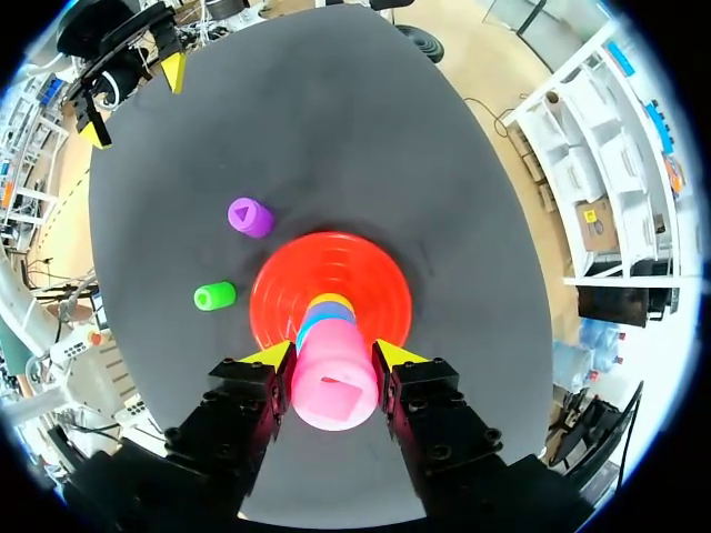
Does the camera see the spot at column 458, row 317 from a shorter distance than the pink cylinder at column 330, row 390? (Y/N)
Answer: N
Say the depth of the spot at column 287, row 166. Give it in mm.
Answer: 252 mm
Let me know the depth of the spot at column 512, row 199. Give it in mm.
Answer: 255 mm
Please tell me the depth of the spot at column 341, row 453 as seen from the camera. Give it in mm.
Answer: 235 mm
If I drew a straight line from the pink cylinder at column 330, row 390 to the spot at column 481, row 368, how long would it be (mm)?
Answer: 274 mm
